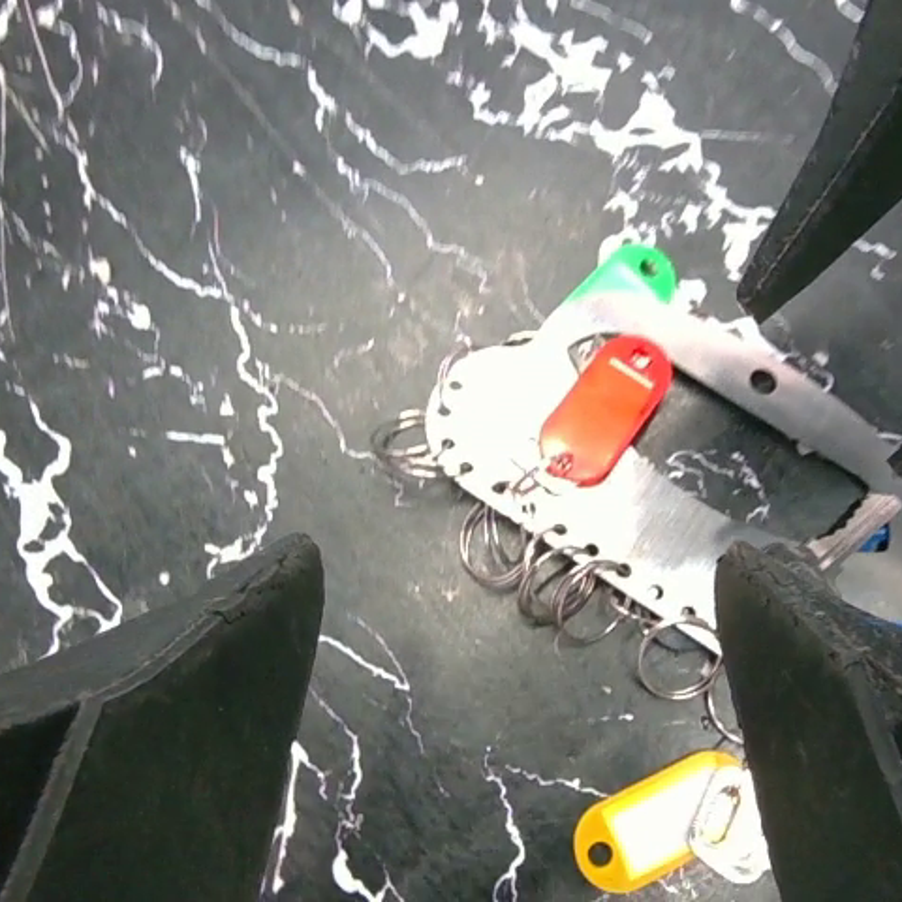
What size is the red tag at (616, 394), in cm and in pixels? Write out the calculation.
Real size ≈ 4.8 cm
Endpoints: (556, 477), (653, 343)
Size in the image = √((653 - 556)² + (477 - 343)²) = 165 px
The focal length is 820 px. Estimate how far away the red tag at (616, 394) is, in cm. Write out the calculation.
Depth = focal length × real size / size in the image = 820 × 4.8 / 165 = 23.9 cm
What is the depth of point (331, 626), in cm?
22.0
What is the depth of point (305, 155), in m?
0.264
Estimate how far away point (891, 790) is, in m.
0.078
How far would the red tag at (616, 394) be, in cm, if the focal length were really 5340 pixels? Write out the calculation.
Depth = focal length × real size / size in the image = 5340 × 4.8 / 165 = 155.3 cm
